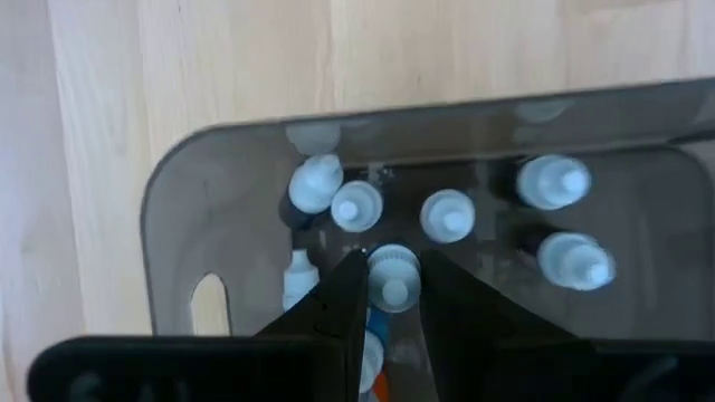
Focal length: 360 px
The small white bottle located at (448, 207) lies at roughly 11.5 cm from the camera.
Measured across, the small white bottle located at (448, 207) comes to 1.7 cm.
